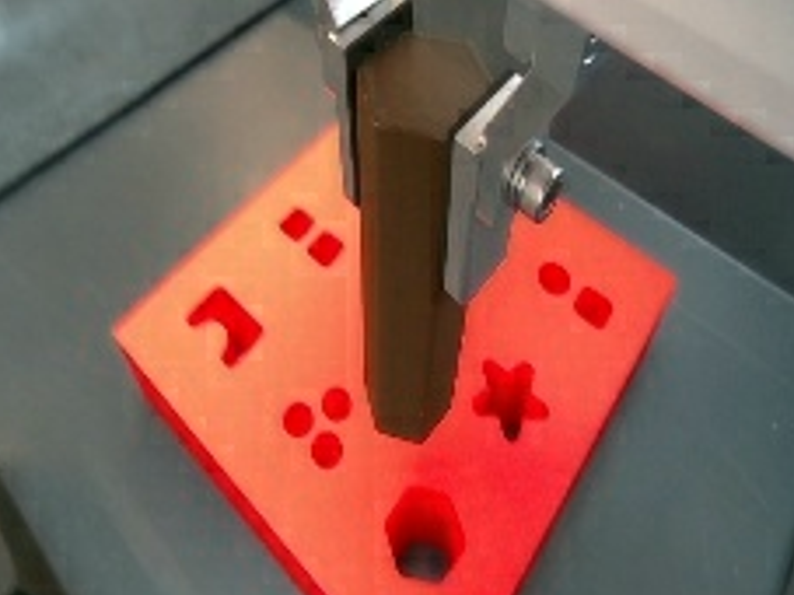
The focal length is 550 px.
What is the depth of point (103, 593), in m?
0.283
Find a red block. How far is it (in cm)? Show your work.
Position in the image: (250, 348)
Edge pixels: (155, 292), (560, 506)
Size in the image = sqrt((560 - 155)^2 + (506 - 292)^2) = 458 px
Actual size ≈ 23.5 cm
Distance = focal length * actual size / size in the image = 550 * 23.5 / 458 = 28.2 cm
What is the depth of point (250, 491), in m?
0.256
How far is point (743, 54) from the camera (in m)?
0.062
